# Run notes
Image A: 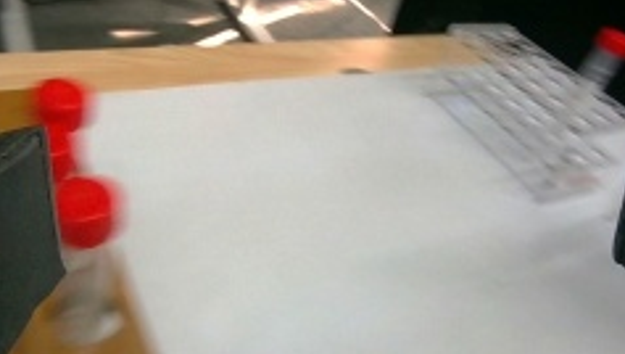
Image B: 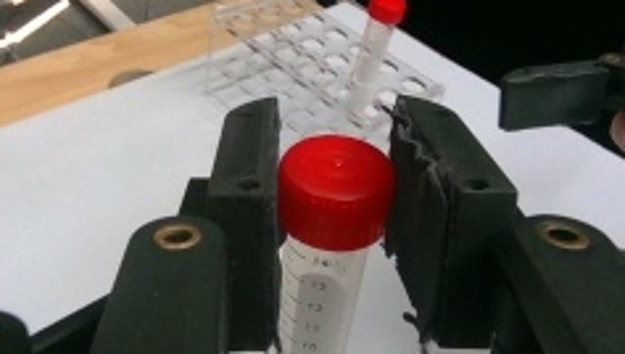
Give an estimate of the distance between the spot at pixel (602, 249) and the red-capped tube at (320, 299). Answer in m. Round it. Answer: 0.05
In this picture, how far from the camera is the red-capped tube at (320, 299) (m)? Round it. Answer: 0.10
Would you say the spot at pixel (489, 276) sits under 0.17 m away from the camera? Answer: Yep.
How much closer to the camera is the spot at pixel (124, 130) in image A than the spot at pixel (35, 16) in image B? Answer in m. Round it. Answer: 1.16
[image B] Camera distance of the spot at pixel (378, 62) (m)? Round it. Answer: 0.36
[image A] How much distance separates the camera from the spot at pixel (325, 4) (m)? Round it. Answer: 2.24
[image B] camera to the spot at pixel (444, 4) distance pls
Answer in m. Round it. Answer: 1.22
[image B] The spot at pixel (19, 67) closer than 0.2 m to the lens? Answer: Nope.
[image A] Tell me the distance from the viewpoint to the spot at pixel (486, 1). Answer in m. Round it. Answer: 1.56
